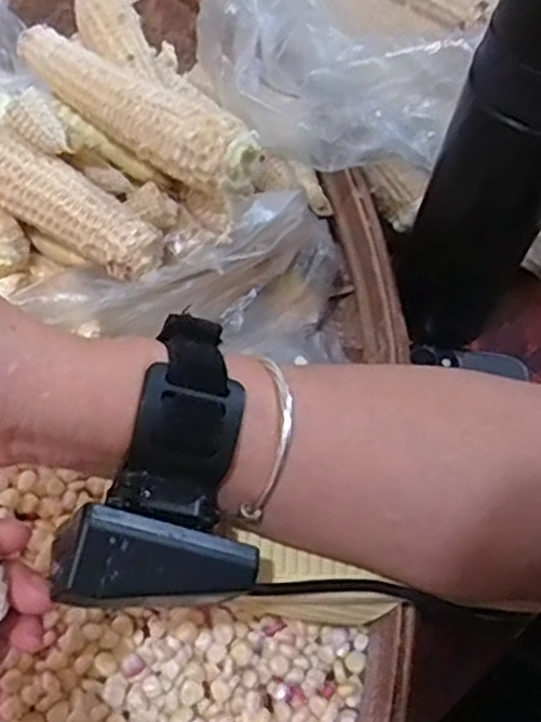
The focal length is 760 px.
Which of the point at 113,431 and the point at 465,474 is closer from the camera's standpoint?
the point at 113,431

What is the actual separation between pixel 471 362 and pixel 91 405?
0.292 m

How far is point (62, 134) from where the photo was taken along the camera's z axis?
36.7cm

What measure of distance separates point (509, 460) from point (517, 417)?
0.065 ft

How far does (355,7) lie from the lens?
0.522 m

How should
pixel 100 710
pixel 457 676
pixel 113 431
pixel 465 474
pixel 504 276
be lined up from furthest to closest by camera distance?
pixel 504 276, pixel 457 676, pixel 100 710, pixel 465 474, pixel 113 431

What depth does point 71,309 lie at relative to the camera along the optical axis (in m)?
0.356

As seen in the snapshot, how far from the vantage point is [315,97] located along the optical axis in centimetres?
41.1

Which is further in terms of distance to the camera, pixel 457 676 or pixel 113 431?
pixel 457 676

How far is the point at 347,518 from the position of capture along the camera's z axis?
28.4 centimetres

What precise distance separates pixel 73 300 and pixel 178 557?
0.148 meters

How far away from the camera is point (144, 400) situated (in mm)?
255

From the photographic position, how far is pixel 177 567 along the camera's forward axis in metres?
0.262

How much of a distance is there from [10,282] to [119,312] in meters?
0.054

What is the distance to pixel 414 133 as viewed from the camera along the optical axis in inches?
16.25

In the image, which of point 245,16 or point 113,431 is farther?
point 245,16

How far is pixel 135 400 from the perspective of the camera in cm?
25.3

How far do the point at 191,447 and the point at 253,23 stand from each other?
264 millimetres

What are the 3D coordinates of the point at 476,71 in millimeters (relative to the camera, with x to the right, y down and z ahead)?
(89, -125, 330)

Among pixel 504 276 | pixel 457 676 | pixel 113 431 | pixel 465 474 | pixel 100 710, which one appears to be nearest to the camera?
pixel 113 431

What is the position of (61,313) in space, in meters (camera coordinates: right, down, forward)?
(-0.100, -0.022, 0.356)

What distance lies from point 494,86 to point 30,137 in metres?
0.216

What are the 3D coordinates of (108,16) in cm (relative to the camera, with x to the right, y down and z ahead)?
(-9.1, -19.2, 42.1)
